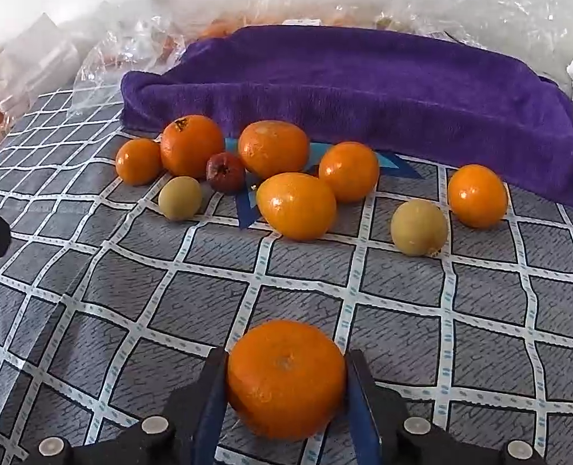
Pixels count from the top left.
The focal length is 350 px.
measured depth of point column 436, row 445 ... 6 centimeters
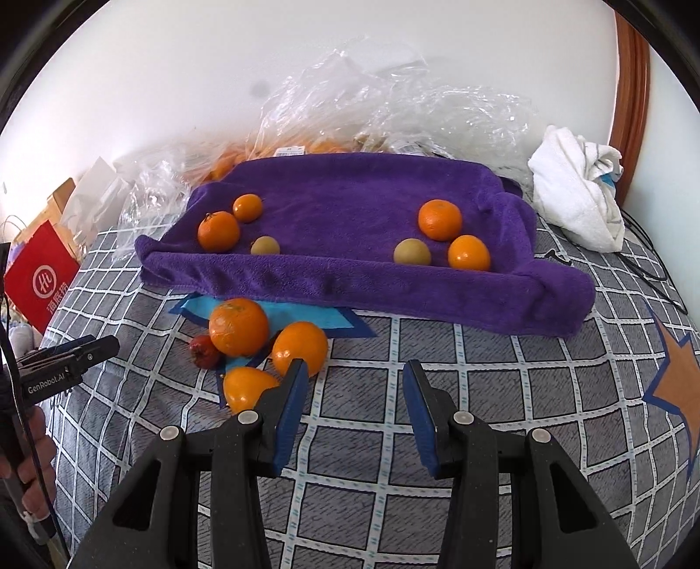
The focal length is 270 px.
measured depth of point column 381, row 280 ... 17 centimeters
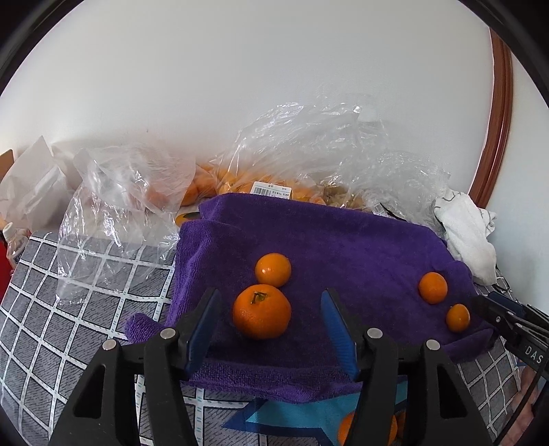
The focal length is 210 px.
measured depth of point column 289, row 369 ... 10 centimeters
